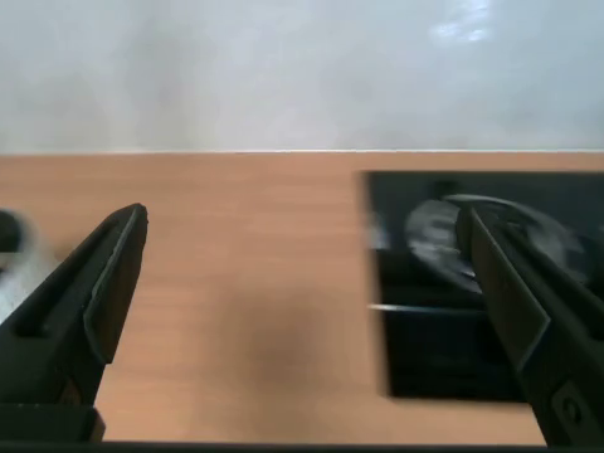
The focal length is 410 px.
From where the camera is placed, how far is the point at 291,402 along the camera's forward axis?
429mm

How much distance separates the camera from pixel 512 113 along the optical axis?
74.2cm

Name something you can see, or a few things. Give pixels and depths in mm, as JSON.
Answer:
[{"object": "black gas hob", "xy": [433, 352], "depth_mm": 468}]

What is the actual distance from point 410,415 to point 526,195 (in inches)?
16.65

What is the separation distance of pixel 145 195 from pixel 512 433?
2.061 feet

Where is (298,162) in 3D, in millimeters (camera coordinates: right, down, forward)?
(-7, -122, 780)

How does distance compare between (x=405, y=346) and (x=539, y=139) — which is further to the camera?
(x=539, y=139)

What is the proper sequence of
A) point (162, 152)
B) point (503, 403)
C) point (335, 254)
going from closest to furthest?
1. point (503, 403)
2. point (335, 254)
3. point (162, 152)

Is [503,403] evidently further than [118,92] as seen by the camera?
No

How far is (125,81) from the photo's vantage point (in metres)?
0.734

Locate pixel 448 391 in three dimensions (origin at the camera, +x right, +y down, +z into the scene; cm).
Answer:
(15.2, 17.2, 43.5)

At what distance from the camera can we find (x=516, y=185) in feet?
2.261

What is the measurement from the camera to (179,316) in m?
0.516

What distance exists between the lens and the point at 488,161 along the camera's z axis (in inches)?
29.68

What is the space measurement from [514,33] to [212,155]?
0.558 m

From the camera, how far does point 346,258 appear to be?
0.582 meters

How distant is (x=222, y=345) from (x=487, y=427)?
0.290 metres

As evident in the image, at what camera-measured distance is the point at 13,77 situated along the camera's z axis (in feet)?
2.417
